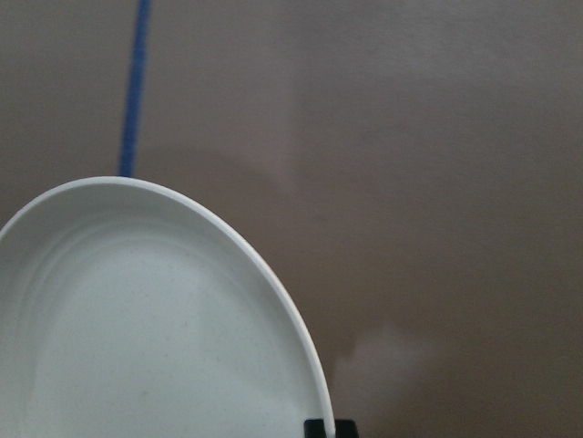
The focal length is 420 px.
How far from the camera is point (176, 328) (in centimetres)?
19.7

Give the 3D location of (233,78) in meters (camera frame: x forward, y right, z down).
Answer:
(0.231, -0.032, -0.076)

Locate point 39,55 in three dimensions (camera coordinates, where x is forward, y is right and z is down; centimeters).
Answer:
(25.4, -15.3, -9.8)

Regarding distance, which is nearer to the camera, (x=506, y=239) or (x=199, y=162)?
(x=506, y=239)

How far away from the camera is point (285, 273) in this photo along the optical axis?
0.221 metres

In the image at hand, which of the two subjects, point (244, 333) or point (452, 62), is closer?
point (244, 333)

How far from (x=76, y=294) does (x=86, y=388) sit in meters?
0.047

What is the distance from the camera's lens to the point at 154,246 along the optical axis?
202mm

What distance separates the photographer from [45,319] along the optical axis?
0.715ft

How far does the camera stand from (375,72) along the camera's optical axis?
21.6cm

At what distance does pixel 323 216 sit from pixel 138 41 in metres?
0.147

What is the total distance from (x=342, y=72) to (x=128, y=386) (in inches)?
7.47

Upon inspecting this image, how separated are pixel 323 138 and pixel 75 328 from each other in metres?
0.161

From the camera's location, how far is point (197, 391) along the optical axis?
0.193 metres

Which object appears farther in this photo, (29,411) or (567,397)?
(29,411)

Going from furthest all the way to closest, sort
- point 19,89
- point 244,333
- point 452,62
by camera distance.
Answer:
point 19,89 > point 452,62 > point 244,333

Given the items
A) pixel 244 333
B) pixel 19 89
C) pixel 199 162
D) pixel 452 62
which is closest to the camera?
pixel 244 333

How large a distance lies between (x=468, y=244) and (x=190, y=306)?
13.7 centimetres

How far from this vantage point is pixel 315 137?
221mm

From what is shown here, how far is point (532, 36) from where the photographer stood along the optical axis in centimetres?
20.2

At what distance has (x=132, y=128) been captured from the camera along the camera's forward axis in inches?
9.54

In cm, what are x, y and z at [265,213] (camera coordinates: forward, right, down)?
(22.5, -1.4, -0.2)

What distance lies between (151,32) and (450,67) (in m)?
0.165
